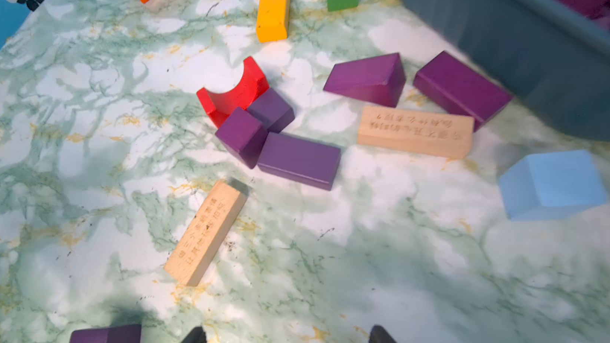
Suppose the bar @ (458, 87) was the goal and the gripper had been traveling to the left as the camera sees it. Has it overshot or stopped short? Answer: overshot
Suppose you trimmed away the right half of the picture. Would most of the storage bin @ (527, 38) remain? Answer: no
